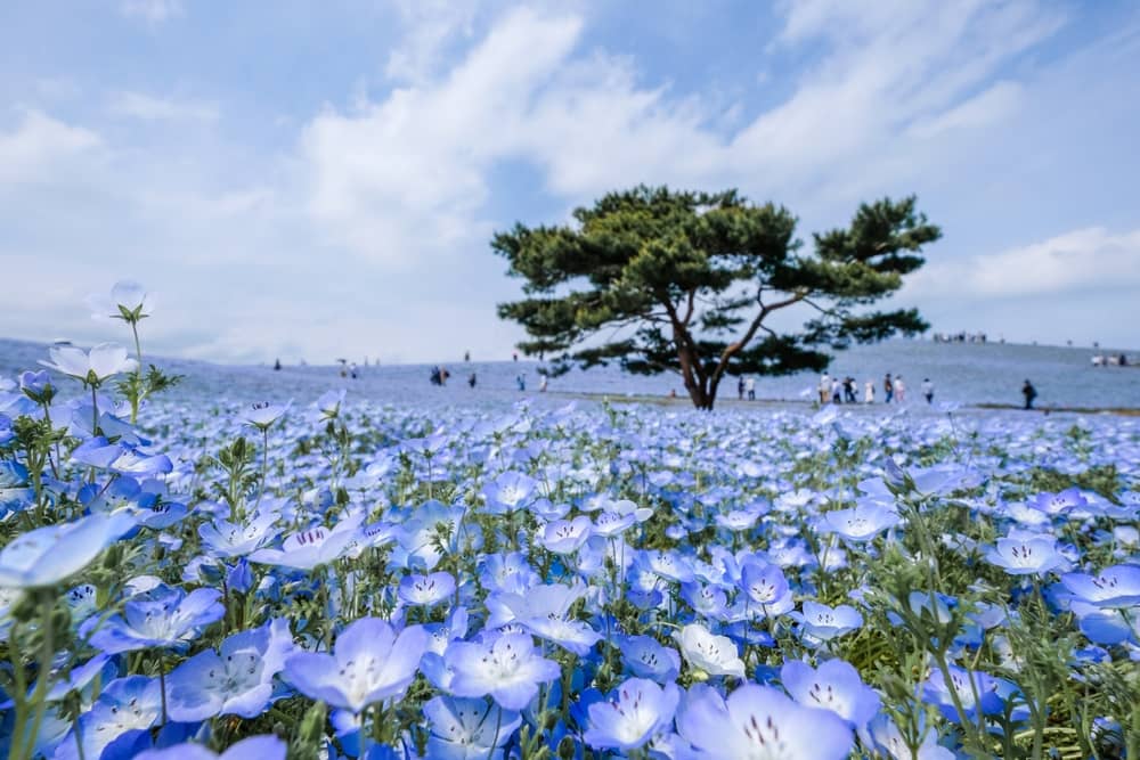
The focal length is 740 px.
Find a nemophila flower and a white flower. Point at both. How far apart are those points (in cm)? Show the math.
Nemophila flower: pixel (359, 665), depth ≈ 14.0 cm
White flower: pixel (91, 362), depth ≈ 23.6 cm
Offset across the image ≈ 12.8 cm
Depth offset = 23.6 - 14.0 = 9.6 cm
Distance = √(offset across the image² + depth offset²) = √(12.8² + 9.6²) = 16.0 cm
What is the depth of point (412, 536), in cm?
24.2
